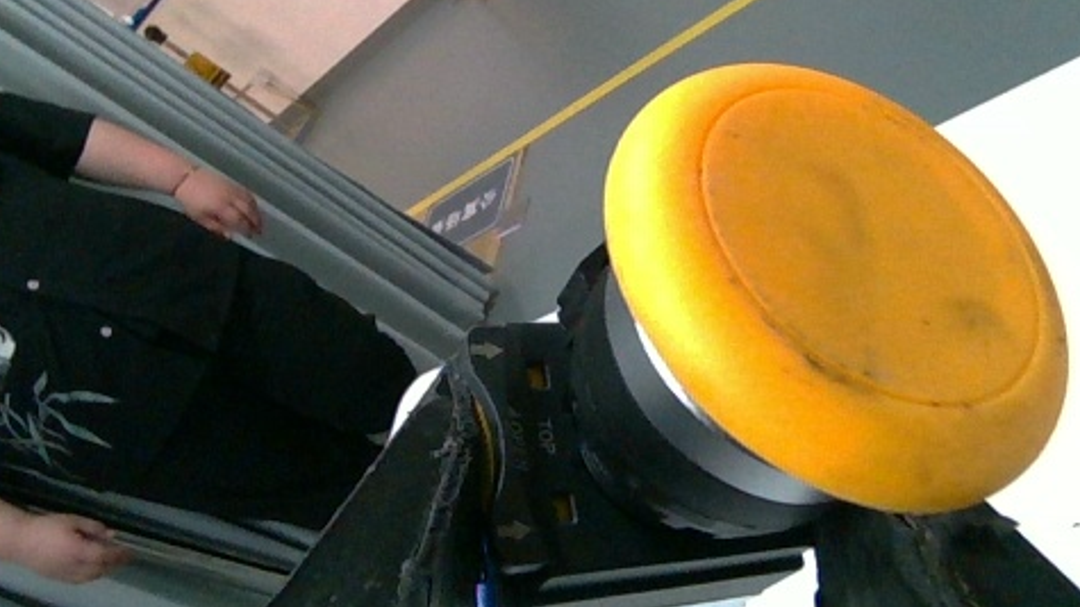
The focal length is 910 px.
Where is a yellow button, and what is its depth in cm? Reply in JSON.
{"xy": [844, 294], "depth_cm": 6.7}
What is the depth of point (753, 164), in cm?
7.2
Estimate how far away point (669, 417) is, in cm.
7.3
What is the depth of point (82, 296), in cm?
108.9
